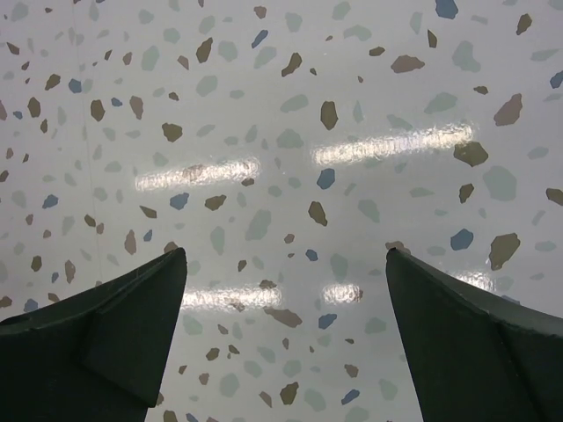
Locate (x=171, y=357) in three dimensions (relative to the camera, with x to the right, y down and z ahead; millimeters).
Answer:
(-99, 118, 288)

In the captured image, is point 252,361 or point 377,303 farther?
point 252,361

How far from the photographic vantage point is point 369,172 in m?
0.24

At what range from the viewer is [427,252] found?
0.23m

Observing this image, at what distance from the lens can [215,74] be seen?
26.9 cm

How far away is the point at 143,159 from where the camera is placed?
28.9 centimetres

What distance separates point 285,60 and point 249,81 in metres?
0.03

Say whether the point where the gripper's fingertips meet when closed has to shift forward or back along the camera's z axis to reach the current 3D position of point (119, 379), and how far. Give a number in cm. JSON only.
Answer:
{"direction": "back", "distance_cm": 5.9}

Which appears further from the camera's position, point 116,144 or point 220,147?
point 116,144

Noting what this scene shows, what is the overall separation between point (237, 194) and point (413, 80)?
150mm

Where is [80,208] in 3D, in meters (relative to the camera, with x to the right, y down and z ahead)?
(-0.186, -0.007, 0.307)

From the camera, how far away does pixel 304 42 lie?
25.1 centimetres

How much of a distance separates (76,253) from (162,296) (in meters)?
0.24

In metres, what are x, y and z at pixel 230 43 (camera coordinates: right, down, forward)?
(-0.045, -0.134, 0.266)

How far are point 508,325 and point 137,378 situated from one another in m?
0.10

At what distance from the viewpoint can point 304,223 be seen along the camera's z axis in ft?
0.84

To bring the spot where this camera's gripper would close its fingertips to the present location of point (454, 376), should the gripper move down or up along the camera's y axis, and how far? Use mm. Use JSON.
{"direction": "down", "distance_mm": 24}

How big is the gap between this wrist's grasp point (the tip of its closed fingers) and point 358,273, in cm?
11.3

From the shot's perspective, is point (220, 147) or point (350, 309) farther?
point (220, 147)

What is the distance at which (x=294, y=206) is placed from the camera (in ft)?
0.84

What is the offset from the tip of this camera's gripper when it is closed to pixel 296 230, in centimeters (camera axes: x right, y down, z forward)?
(0.7, -0.7, 10.8)

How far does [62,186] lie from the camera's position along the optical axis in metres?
0.31

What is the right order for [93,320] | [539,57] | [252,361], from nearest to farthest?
[93,320] < [539,57] < [252,361]

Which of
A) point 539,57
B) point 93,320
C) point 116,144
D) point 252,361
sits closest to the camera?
point 93,320

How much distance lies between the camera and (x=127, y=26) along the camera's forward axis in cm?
28.8

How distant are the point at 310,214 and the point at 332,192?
2.3 centimetres

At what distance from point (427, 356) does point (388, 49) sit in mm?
206
